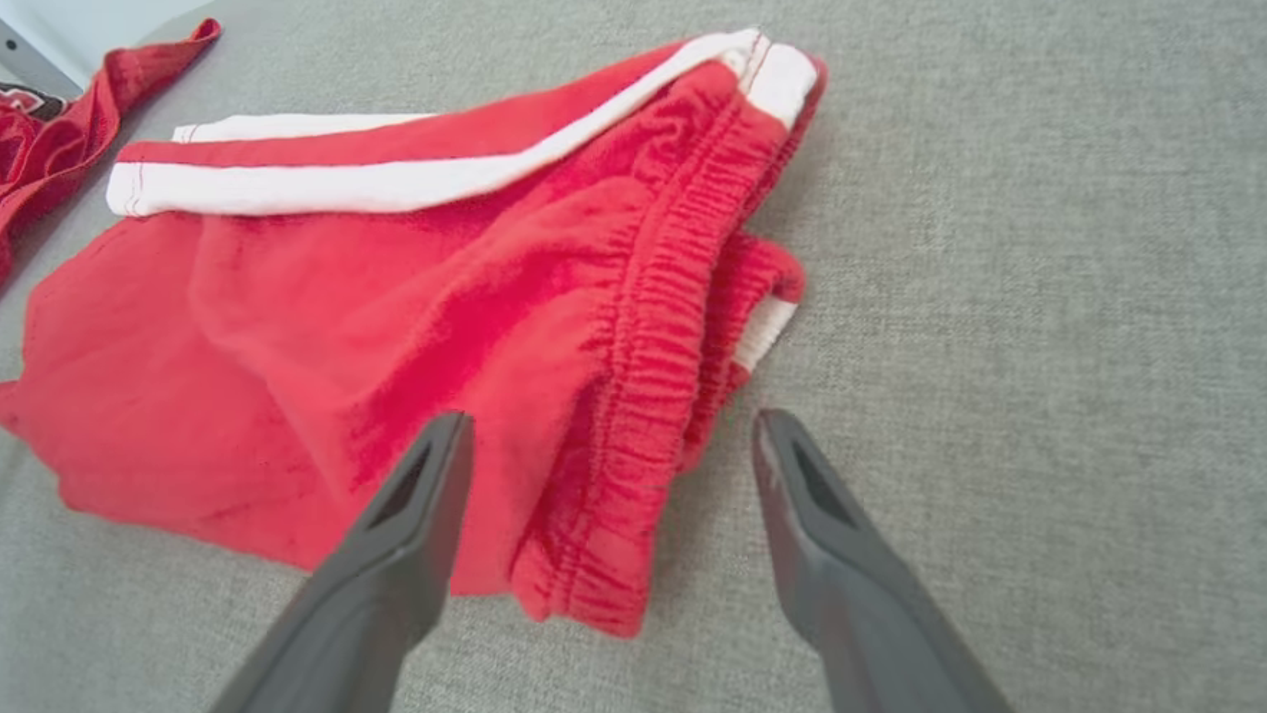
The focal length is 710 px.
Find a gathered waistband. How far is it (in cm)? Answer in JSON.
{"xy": [634, 346], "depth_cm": 12.9}
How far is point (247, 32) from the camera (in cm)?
40.1
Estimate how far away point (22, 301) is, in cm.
32.8
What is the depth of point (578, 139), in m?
0.157
